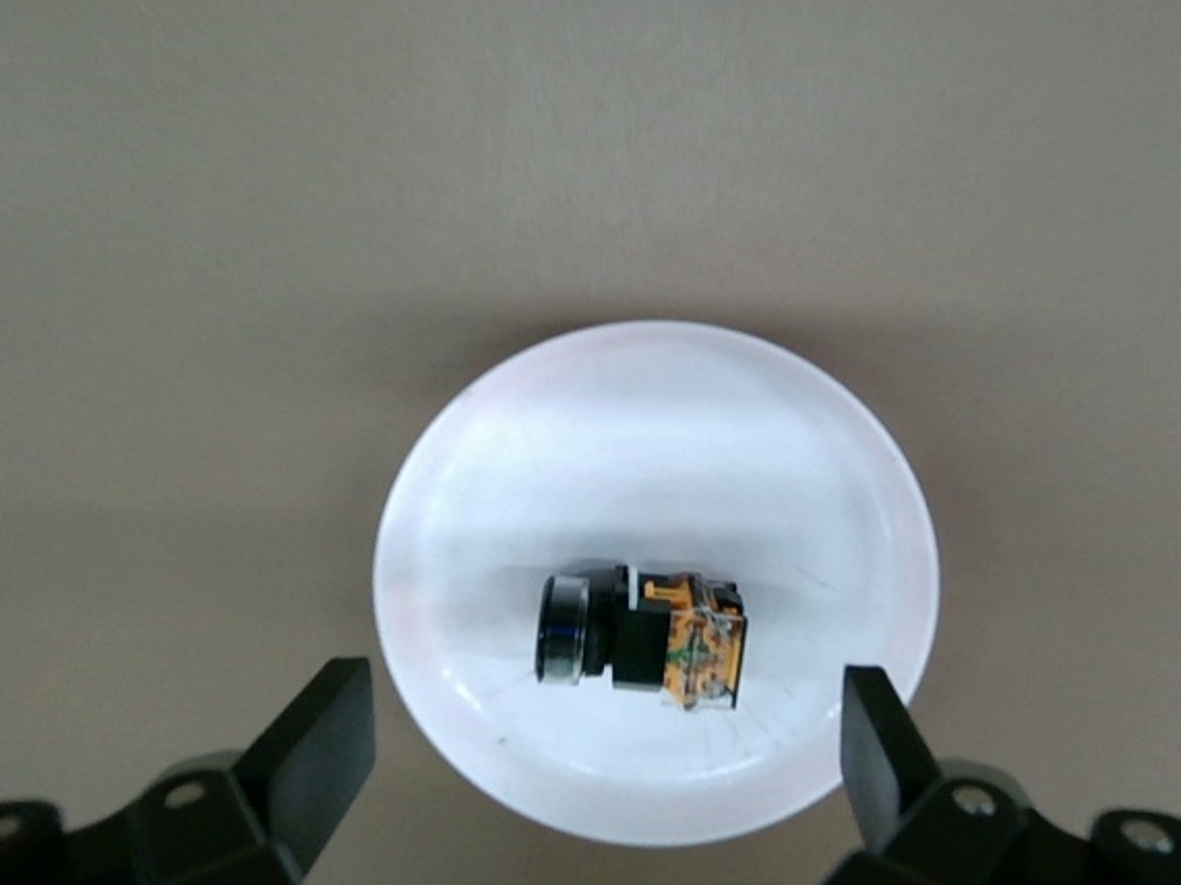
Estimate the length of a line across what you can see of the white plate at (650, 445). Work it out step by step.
Real size ≈ 18.5 cm
Edge pixels: (482, 787), (824, 375)
Size in the image = √((824 − 482)² + (787 − 375)²) = 535 px
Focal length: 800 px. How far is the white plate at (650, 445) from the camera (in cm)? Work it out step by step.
Depth = focal length × real size / size in the image = 800 × 18.5 / 535 = 27.7 cm
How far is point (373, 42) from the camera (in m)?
0.248
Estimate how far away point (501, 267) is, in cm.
26.1
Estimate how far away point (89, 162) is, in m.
0.255
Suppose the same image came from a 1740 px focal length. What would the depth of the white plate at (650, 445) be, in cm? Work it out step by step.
Depth = focal length × real size / size in the image = 1740 × 18.5 / 535 = 60.2 cm
